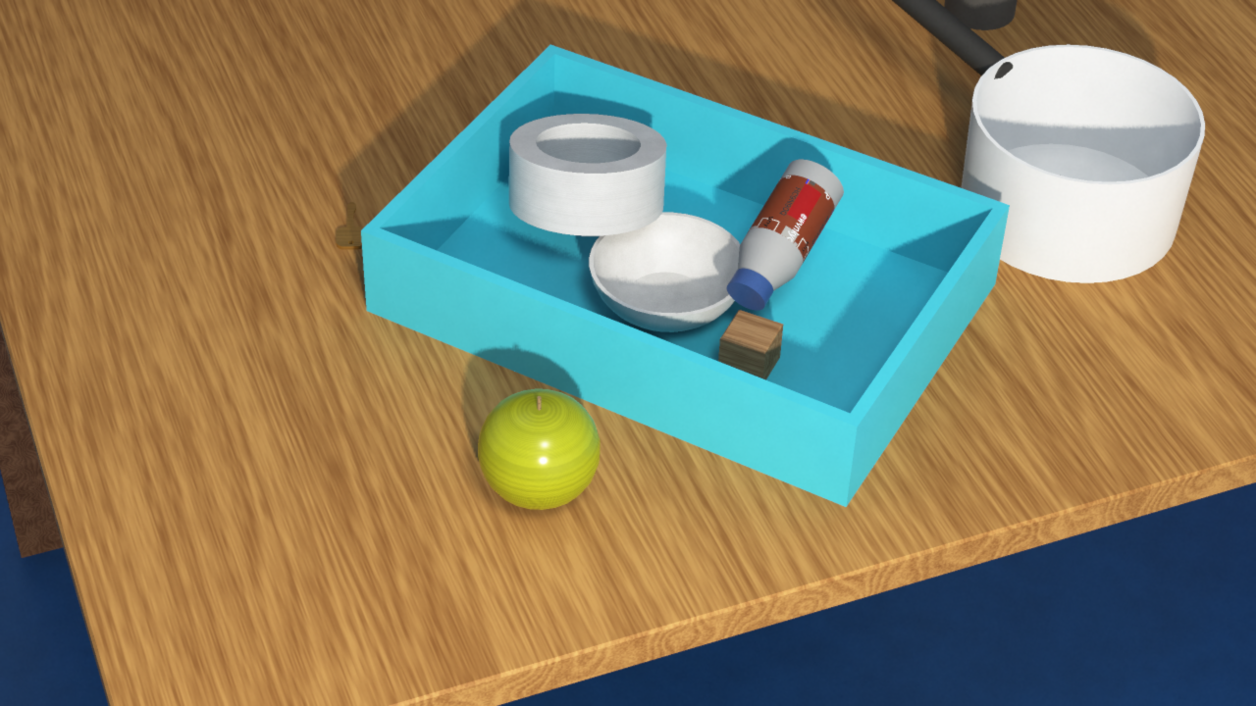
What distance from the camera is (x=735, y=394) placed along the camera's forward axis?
1.479 meters

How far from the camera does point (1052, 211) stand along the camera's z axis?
1623 mm

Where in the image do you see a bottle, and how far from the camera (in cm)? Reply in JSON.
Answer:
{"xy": [784, 231], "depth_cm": 156.6}

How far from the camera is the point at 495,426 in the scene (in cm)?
144.8

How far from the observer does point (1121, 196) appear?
1606 mm

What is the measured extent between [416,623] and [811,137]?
1.612 feet

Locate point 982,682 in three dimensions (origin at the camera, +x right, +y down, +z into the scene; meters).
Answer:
(0.402, 0.374, 2.555)

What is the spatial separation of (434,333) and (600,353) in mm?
141

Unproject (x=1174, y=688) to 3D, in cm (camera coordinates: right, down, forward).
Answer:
(61.9, 38.1, 255.7)

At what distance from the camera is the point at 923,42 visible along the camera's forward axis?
1881 mm

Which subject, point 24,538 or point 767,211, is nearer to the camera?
point 767,211

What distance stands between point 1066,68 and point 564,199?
0.421 m

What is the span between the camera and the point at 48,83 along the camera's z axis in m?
1.808

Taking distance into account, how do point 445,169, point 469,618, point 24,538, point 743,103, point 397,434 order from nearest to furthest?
1. point 469,618
2. point 397,434
3. point 445,169
4. point 743,103
5. point 24,538

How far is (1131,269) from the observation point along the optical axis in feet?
5.461

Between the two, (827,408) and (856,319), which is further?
(856,319)

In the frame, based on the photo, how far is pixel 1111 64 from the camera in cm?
172.1

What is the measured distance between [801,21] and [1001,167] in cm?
33.0
